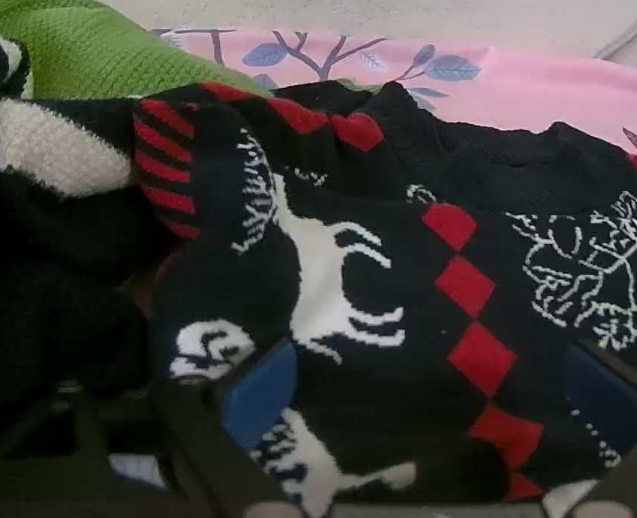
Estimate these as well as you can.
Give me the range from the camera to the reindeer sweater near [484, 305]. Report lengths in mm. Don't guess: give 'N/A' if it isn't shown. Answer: Approximately 185mm.
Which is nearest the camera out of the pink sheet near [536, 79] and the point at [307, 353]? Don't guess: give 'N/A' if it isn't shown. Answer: The point at [307, 353], by the look of it.
